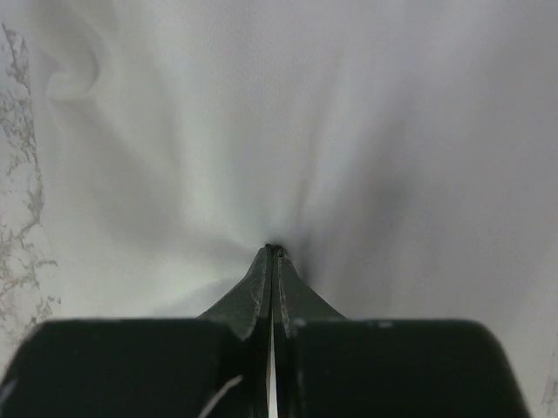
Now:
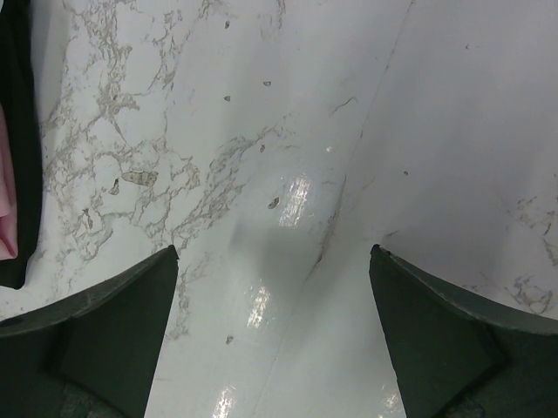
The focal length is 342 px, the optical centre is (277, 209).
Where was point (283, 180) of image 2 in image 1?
hidden
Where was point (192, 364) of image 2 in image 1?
out of view
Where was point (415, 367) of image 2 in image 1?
on the gripper
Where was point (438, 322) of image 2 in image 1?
on the gripper
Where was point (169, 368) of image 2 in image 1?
out of view
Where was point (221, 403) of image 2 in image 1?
out of view
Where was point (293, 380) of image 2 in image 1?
out of view
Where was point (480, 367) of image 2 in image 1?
on the gripper
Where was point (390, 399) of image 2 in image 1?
out of view
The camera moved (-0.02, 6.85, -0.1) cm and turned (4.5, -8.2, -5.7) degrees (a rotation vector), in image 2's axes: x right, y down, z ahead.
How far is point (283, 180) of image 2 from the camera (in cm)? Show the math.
Match in image 1: hidden, so can't triangulate
Depth ~ 16.7 cm
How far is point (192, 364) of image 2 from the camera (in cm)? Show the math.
Match in image 1: out of view, so can't triangulate
Depth ~ 19.4 cm
